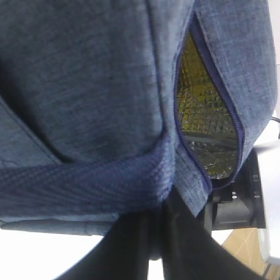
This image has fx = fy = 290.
the handle strap at column 80, row 184 observed depth: 90mm
Hand cam up/down from the gripper's centerline for the handle strap at column 80, row 184: up
lateral correction for the handle strap at column 80, row 184: left 24mm
